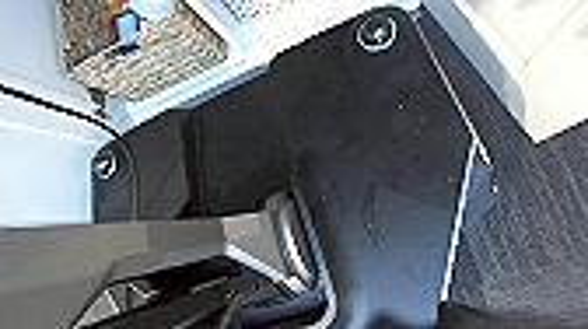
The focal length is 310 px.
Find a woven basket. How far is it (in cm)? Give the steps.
Location: (183, 47)
Edge pixels: (64, 50), (225, 50)
Apparent size = 225 - 64 = 161 px
True size: about 36.7 cm
Depth = focal length * true size / apparent size = 310 * 36.7 / 161 = 70.7 cm
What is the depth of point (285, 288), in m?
0.351
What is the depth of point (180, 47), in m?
0.668
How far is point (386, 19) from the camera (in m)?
0.446
